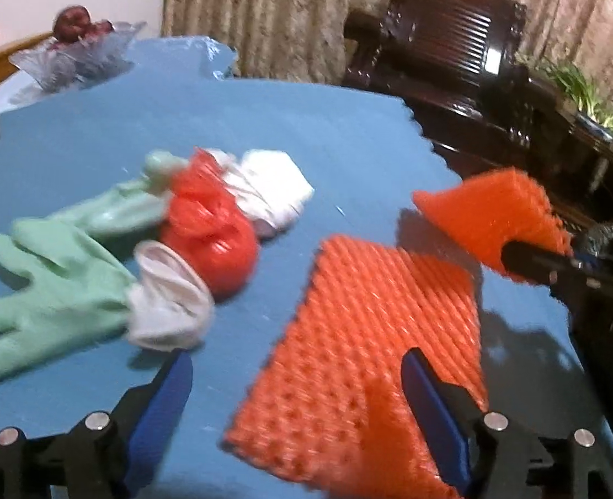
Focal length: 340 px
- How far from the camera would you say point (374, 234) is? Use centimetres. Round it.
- 24 centimetres
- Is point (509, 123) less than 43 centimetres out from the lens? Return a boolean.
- False
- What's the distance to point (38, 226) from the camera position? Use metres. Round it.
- 0.15 metres
